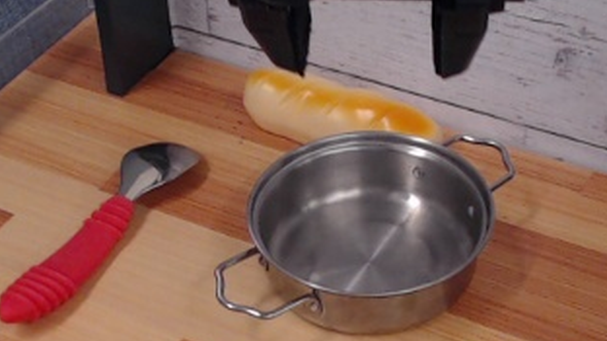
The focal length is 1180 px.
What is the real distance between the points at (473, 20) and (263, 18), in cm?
6.6
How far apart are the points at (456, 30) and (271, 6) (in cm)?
5.9
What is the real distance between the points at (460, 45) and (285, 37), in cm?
5.7
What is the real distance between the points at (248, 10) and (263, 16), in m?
0.006
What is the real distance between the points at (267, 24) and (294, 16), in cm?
1.6
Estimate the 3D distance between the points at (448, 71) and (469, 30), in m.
0.033
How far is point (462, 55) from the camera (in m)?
0.392
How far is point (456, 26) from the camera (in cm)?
37.2
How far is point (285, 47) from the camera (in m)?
0.395
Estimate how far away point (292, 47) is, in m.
0.395
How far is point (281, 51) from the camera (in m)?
0.399
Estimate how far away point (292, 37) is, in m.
0.390
